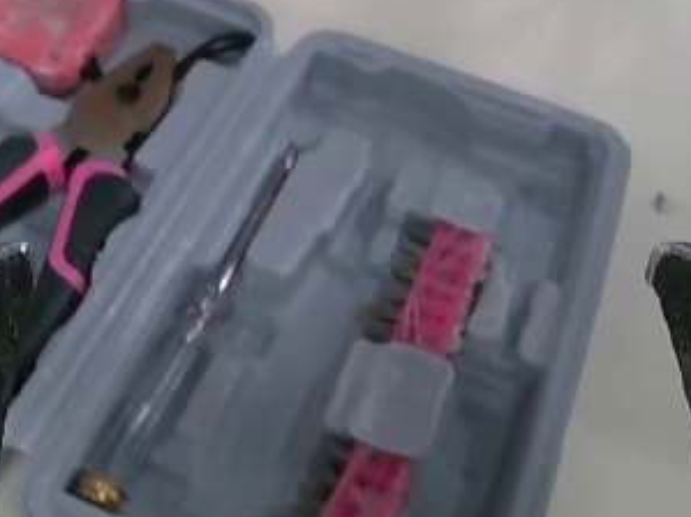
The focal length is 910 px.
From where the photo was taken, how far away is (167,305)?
25.0 centimetres

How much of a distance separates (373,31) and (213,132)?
94 mm

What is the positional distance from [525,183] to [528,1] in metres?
0.110

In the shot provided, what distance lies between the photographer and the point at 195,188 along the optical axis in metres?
0.271

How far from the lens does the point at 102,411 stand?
229mm

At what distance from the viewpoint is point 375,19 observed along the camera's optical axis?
0.352m

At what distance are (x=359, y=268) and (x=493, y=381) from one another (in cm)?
5.0

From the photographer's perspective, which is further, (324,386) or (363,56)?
(363,56)

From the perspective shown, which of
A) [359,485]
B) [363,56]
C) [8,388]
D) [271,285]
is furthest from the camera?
[363,56]

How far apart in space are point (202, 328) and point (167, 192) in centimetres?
4.5

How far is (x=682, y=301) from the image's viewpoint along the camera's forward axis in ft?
0.338

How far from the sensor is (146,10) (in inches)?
12.56

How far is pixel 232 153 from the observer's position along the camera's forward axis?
0.281m

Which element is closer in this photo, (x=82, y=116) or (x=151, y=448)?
(x=151, y=448)

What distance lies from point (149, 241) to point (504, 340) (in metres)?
0.105

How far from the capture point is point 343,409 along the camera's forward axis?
239 mm

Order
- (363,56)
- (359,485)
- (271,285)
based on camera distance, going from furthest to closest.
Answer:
(363,56) > (271,285) > (359,485)

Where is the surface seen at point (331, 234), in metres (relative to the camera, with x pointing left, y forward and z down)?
(0.005, 0.275, -0.008)

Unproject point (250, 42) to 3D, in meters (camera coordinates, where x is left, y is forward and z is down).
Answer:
(0.034, 0.315, -0.076)

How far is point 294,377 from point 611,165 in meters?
0.130

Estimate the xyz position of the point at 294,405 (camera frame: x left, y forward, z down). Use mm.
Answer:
(14, 245, 39)

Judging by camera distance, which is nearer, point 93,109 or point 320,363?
point 320,363

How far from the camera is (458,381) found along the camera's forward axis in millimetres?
253
